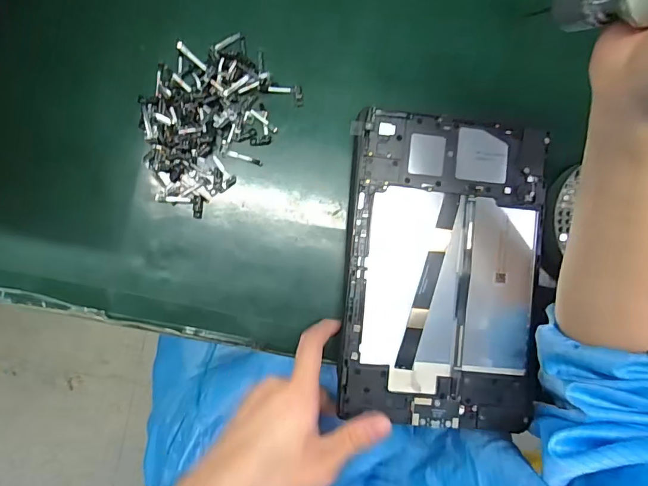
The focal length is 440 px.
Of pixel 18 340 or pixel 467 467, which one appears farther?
pixel 18 340

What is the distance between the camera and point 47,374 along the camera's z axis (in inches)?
41.59

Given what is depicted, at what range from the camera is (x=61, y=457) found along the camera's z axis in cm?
101.8

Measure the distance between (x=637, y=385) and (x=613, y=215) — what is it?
112 millimetres

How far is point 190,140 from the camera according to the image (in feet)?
1.14

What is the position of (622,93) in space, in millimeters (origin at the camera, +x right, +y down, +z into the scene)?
(133, -67, 196)

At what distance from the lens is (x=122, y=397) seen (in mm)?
1041

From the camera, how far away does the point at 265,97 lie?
0.36m

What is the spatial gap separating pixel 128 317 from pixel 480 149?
31.3 cm

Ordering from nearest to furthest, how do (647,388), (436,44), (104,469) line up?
1. (647,388)
2. (436,44)
3. (104,469)

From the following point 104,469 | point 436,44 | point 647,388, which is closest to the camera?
point 647,388

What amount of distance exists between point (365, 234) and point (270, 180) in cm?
9.1

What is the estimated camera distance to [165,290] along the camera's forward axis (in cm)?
35.2

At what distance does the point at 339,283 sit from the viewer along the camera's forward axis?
1.193 ft

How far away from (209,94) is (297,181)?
98 millimetres

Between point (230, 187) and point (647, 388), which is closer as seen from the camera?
point (647, 388)

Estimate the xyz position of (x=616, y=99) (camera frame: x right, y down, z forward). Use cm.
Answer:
(13.4, -6.6, 20.1)

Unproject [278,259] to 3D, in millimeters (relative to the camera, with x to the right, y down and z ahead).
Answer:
(-38, 14, 361)

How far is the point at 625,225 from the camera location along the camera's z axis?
23.1cm

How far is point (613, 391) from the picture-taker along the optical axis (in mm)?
276

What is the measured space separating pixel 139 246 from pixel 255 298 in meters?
0.10

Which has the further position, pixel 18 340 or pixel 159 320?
pixel 18 340

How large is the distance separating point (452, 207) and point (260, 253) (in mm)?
159
